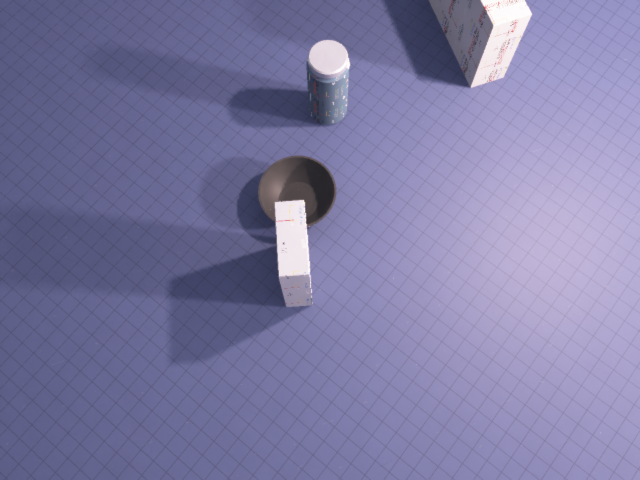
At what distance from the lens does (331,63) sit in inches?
37.74

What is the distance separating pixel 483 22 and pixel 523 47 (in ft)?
0.606

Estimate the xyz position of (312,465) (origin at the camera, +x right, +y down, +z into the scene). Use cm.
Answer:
(-1.0, 31.2, 93.0)

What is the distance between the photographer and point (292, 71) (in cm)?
113.0

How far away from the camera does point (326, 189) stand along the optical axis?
104.0 cm

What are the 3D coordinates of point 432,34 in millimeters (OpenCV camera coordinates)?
(192, -351, 1150)

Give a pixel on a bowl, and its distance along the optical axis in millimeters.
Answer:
(298, 185), 1059 millimeters

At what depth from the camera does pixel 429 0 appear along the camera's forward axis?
45.96 inches

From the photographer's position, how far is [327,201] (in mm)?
1033

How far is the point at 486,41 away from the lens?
998 millimetres

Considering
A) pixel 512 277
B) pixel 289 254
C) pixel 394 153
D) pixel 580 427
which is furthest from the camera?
pixel 394 153

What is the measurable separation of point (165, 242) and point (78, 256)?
0.134m

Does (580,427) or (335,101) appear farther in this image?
(335,101)

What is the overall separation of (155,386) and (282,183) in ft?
1.177

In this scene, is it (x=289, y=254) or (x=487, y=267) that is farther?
(x=487, y=267)

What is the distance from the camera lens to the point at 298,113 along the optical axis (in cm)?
110.4

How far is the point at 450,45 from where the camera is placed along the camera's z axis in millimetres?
1140

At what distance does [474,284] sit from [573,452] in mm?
268
